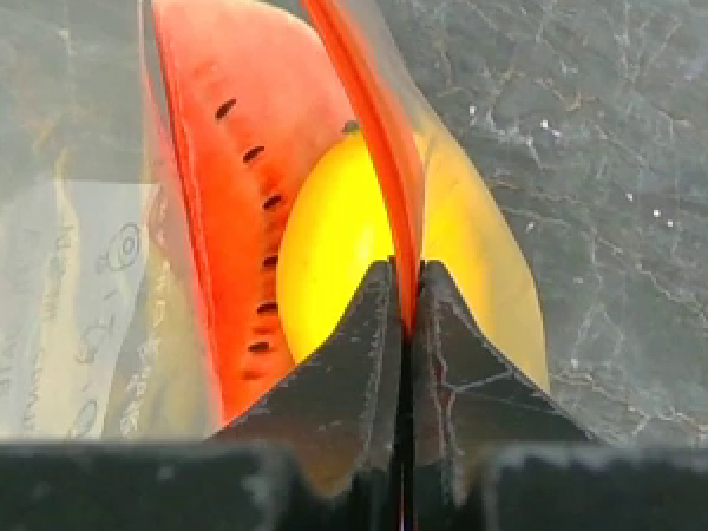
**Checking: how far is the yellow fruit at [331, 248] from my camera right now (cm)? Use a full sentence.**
From the lens, the yellow fruit at [331, 248] is about 27.2 cm away.

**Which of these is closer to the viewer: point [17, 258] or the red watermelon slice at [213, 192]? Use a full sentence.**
Between the red watermelon slice at [213, 192] and point [17, 258], the nearer to the camera turns out to be the red watermelon slice at [213, 192].

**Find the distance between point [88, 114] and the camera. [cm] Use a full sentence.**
Point [88, 114] is at a depth of 37.1 cm.

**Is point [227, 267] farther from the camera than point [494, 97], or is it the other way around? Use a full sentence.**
Measured from the camera, the farther of point [227, 267] and point [494, 97] is point [494, 97].

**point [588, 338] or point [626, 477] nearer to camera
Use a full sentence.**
Comparing how far point [588, 338] and point [626, 477] are from the camera, the nearer is point [626, 477].

